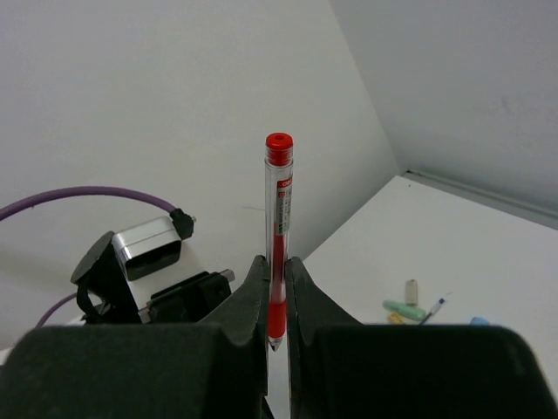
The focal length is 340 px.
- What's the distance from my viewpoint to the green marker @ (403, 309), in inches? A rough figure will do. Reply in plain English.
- Looking through the camera, the green marker @ (403, 309) is about 26 in away.
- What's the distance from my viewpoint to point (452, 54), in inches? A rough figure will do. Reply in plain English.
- Looking through the camera, point (452, 54) is about 25 in away.
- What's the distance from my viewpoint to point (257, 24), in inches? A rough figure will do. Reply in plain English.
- Looking through the camera, point (257, 24) is about 29 in away.
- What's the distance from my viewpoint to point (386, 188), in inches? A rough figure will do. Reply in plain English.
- Looking through the camera, point (386, 188) is about 37 in away.
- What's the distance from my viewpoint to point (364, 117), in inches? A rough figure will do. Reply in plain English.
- Looking through the camera, point (364, 117) is about 38 in away.
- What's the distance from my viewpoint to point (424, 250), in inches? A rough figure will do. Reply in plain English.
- Looking through the camera, point (424, 250) is about 29 in away.
